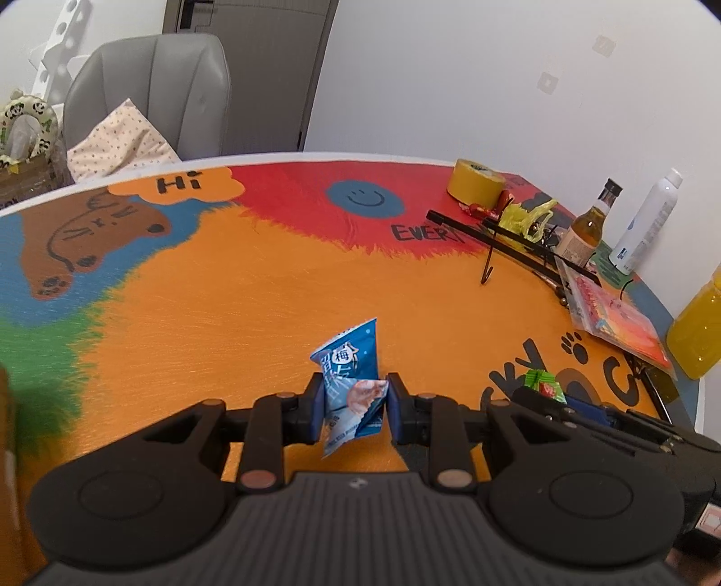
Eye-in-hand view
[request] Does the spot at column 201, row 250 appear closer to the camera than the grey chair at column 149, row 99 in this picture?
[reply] yes
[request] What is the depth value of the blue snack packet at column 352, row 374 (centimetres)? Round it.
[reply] 15
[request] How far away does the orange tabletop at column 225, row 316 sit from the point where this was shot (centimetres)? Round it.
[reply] 22
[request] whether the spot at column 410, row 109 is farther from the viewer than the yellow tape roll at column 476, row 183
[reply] yes
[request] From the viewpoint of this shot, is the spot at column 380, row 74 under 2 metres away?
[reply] yes
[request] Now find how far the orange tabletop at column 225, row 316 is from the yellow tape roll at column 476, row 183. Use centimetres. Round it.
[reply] 38
